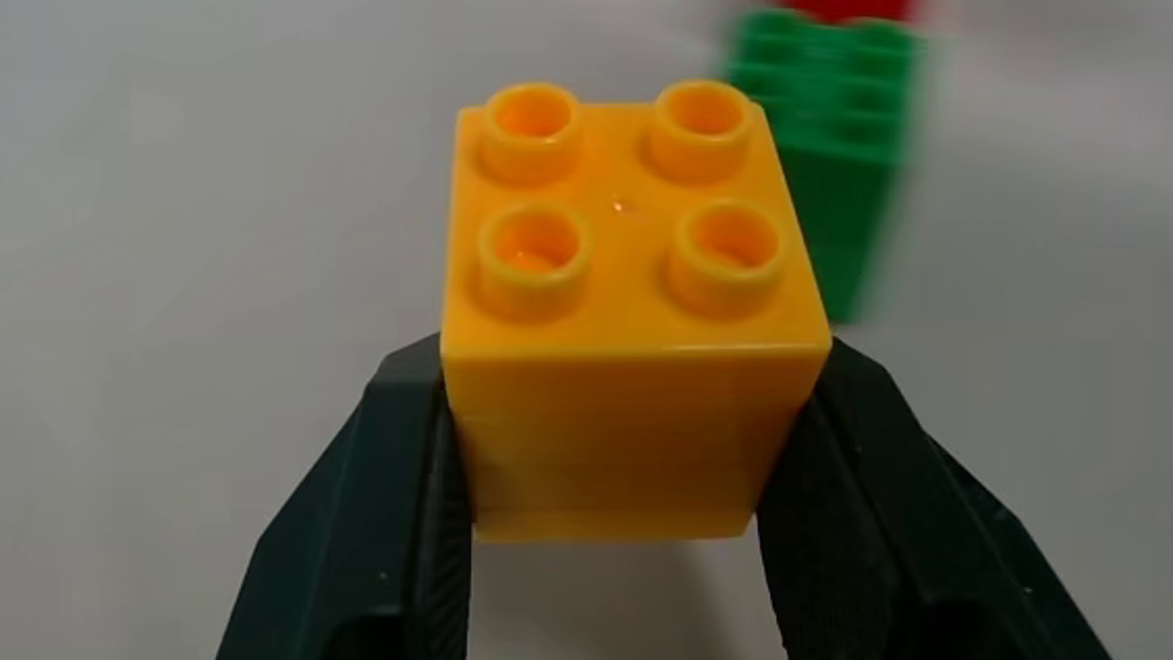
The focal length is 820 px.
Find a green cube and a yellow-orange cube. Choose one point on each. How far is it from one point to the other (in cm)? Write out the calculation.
Green cube: at (831, 88), depth ~ 12.4 cm
Yellow-orange cube: at (638, 328), depth ~ 7.0 cm
Offset in the image plane ~ 5.1 cm
Depth offset = 12.4 - 7.0 = 5.4 cm
Total distance = sqrt(offset in the image plane**2 + depth offset**2) = sqrt(5.1**2 + 5.4**2) = 7.4 cm
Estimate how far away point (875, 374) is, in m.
0.075
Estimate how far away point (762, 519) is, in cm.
8.4
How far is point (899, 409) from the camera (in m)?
0.071
